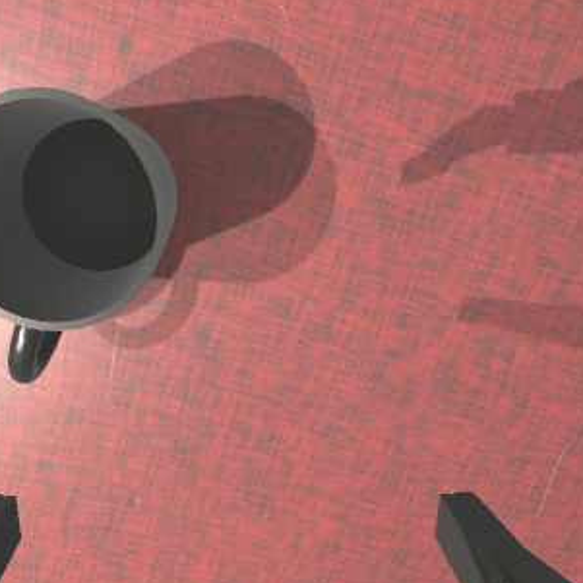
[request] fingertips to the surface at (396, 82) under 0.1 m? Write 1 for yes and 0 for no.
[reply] 0
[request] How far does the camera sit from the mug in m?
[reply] 0.29
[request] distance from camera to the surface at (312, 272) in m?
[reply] 0.31
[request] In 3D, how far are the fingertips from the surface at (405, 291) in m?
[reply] 0.23
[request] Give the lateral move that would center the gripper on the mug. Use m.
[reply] 0.08 to the left
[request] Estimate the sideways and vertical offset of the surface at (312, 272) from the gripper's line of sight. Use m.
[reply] 0.04 to the right and 0.00 up
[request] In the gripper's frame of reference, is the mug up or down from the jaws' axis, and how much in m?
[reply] 0.03 up
